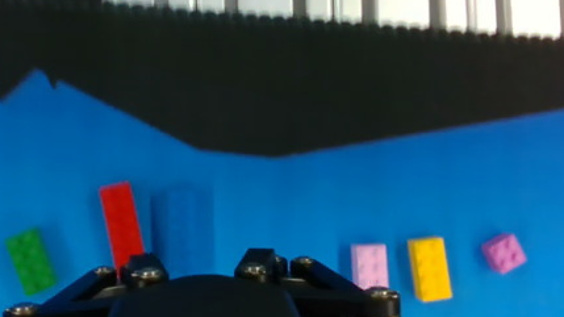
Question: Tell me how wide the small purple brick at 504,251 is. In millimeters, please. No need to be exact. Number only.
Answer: 19

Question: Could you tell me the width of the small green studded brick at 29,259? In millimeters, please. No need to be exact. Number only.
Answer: 17

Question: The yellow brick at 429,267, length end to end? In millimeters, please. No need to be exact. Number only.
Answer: 33

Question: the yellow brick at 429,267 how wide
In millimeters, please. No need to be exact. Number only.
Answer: 20

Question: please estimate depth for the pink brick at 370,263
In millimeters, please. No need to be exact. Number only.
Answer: 322

